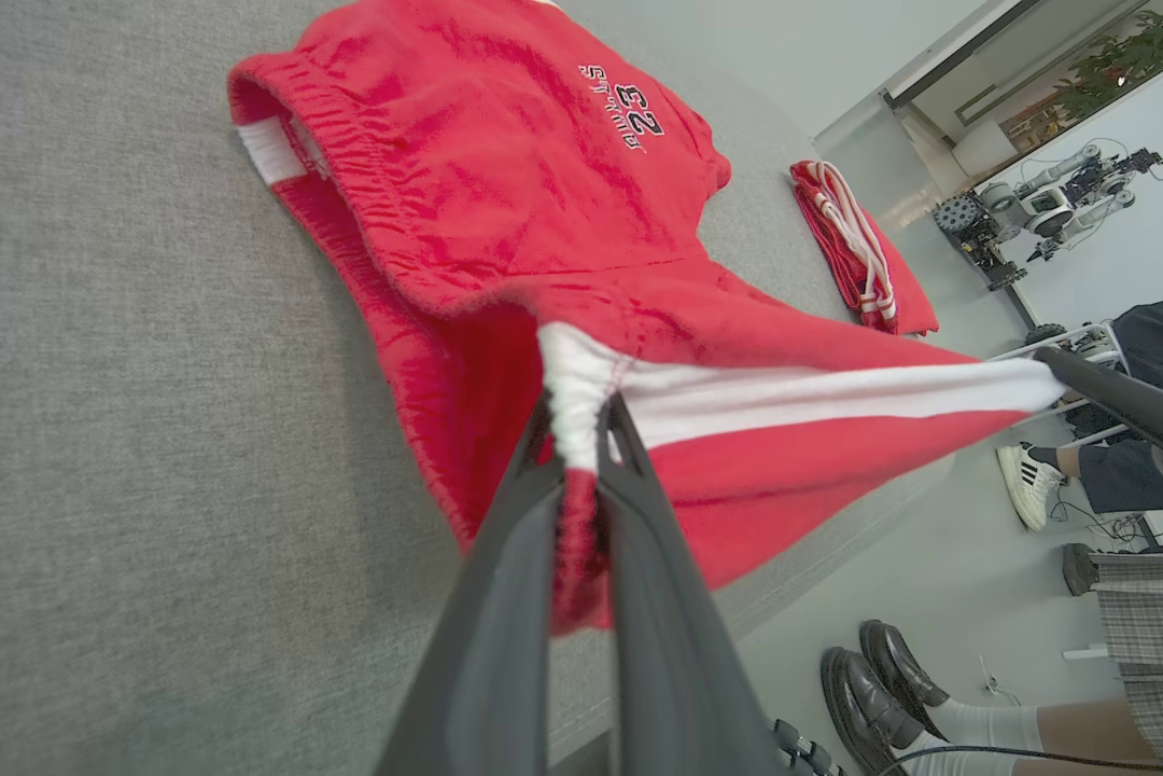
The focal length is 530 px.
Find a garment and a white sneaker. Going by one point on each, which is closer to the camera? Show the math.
Garment: at (496, 174), depth ≈ 20.5 cm
White sneaker: at (1033, 477), depth ≈ 181.0 cm
Depths: 20.5 < 181.0
Answer: garment
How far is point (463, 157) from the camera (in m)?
0.193
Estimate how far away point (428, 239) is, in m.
0.169
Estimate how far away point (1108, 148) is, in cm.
283.0
